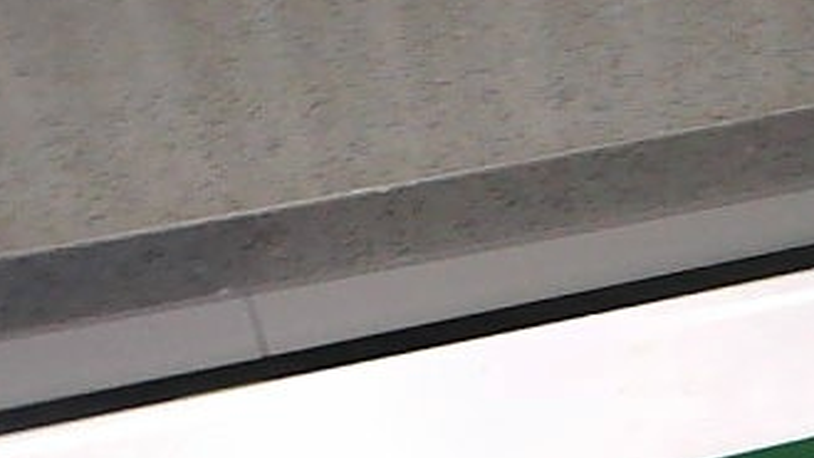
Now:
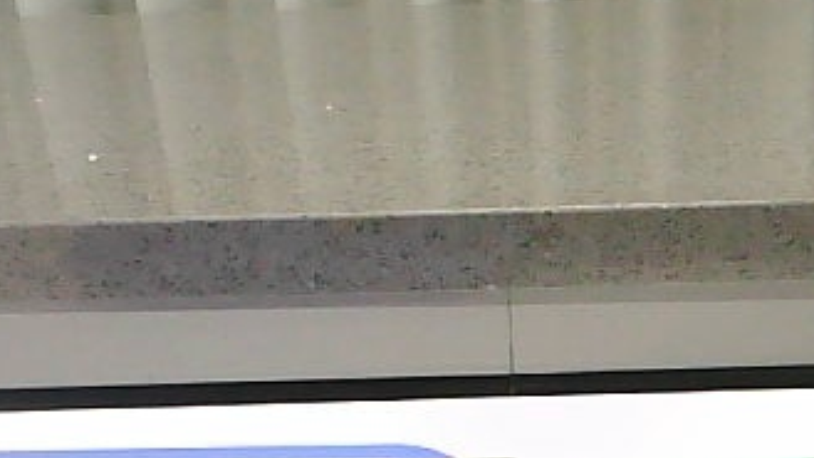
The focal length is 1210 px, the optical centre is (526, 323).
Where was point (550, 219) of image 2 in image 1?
[270, 219]
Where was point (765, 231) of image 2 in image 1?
[486, 195]
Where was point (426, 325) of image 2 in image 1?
[164, 334]
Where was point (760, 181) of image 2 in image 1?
[475, 138]
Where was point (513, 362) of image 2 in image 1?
[263, 344]
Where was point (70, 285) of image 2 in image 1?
out of view
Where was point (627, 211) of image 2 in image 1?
[347, 199]
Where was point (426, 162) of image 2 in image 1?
[128, 150]
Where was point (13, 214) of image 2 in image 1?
out of view
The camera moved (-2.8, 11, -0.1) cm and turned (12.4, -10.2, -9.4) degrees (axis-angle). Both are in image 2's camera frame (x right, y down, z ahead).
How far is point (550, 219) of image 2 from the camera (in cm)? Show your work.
Match in image 1: (270, 219)
Lens distortion: small
Corrected for the turn = (270, 219) rotated by (-12.4, 10.2, 9.4) degrees = (487, 459)
Shift in y = 459 - 219 = 240 px
Pixels from centre = 459 - 323 = 136 px
Depth = (focal length × move down - pixels from centre × move ahead) / shift = (1210 × 11 - 136 × (-0.1)) / 240 = (13310 - (-13.6)) / 240 = 13323.6 / 240 = 55.5 cm
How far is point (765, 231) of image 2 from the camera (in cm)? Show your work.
Match in image 1: (486, 195)
Lens distortion: small
Corrected for the turn = (486, 195) rotated by (-12.4, 10.2, 9.4) degrees = (703, 471)
Shift in y = 471 - 231 = 240 px
Pixels from centre = 471 - 323 = 148 px
Depth = (focal length × move down - pixels from centre × move ahead) / shift = (1210 × 11 - 148 × (-0.1)) / 240 = (13310 - (-14.8)) / 240 = 13324.8 / 240 = 55.5 cm
